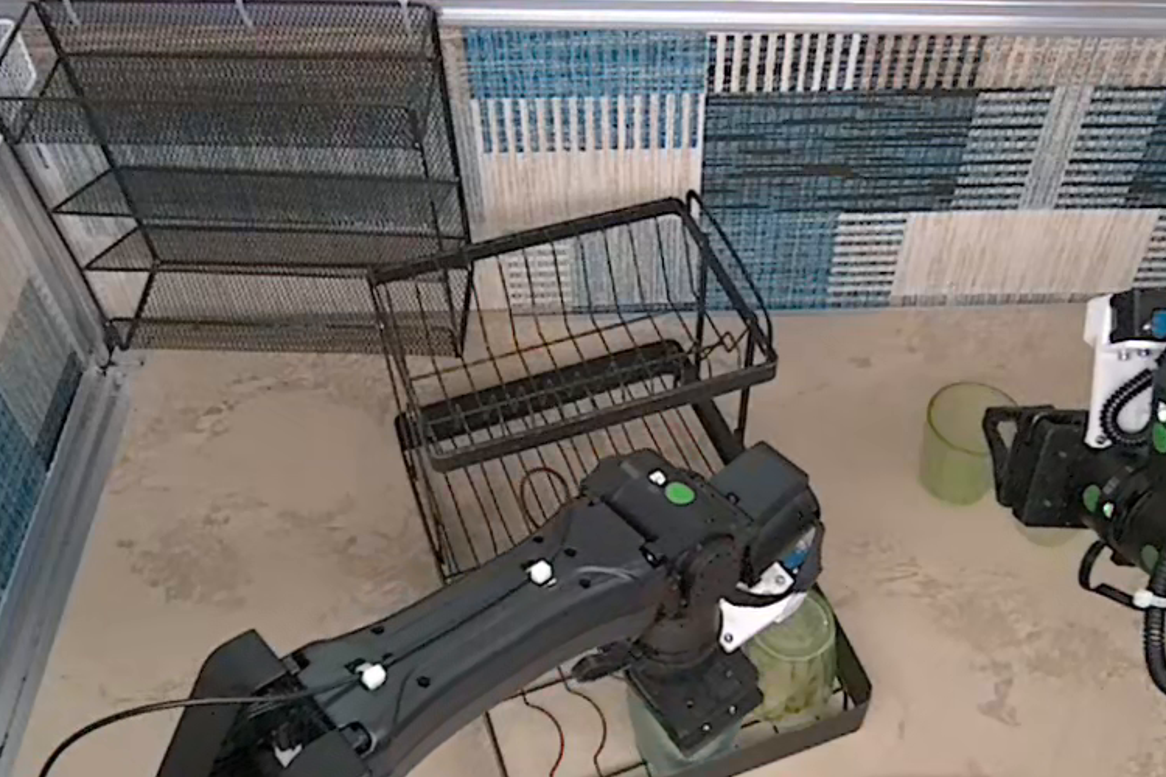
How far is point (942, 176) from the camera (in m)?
1.160
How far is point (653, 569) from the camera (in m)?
0.574
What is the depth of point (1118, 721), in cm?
95.3
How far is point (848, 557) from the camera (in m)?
1.060
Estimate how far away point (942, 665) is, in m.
0.986
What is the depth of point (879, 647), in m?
0.990
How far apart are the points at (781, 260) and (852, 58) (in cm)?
23.9
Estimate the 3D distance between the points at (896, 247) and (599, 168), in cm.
32.3
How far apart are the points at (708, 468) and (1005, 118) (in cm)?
43.1
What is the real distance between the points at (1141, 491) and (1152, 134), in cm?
60.8
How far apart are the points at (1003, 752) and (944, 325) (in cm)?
48.1
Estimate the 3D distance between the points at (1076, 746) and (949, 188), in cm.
54.4
